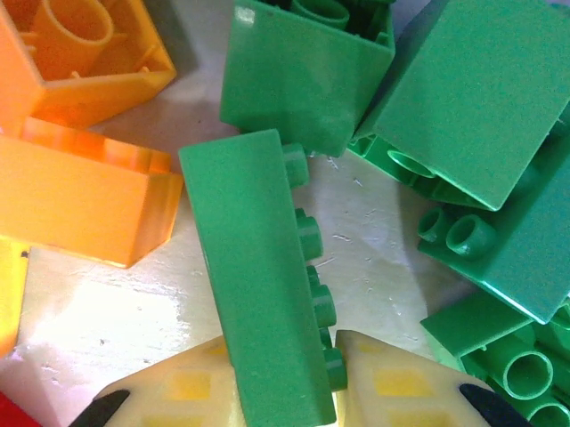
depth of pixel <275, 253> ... 6.9 cm
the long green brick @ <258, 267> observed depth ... 6.9 cm
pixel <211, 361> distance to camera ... 7.4 cm
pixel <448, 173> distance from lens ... 6.9 cm
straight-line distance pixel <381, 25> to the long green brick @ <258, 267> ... 5.6 cm
